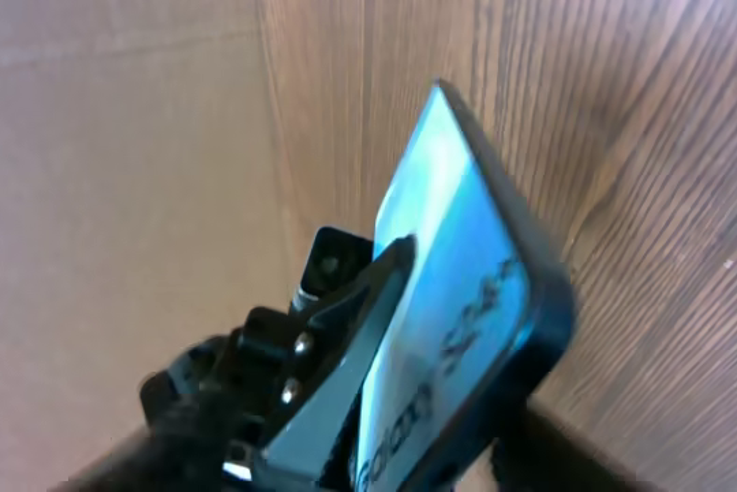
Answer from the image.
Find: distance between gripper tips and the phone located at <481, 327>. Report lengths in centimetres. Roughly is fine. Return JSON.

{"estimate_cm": 3}

